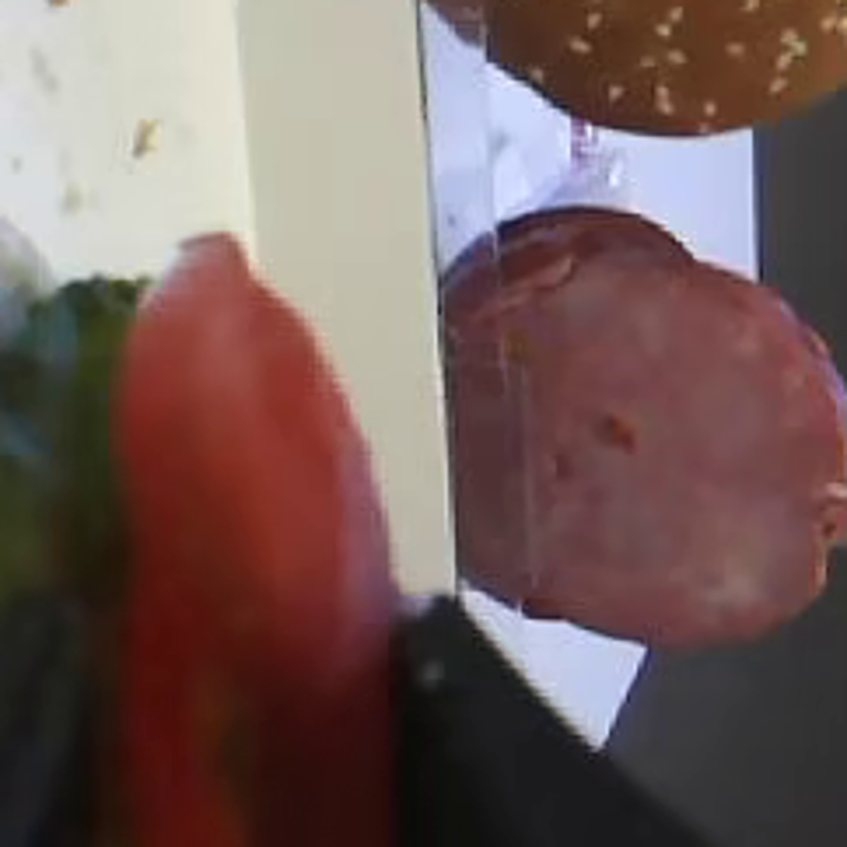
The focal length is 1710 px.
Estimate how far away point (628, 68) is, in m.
0.25
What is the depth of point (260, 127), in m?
0.24
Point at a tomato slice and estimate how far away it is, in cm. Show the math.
Position in the image: (264, 600)
Edge pixels: (125, 742), (390, 735)
Apparent size = √((390 - 125)² + (742 - 735)²) = 265 px
Actual size ≈ 1.7 cm
Depth = focal length · actual size / apparent size = 1710 · 1.7 / 265 = 11.0 cm
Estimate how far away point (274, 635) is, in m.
0.10
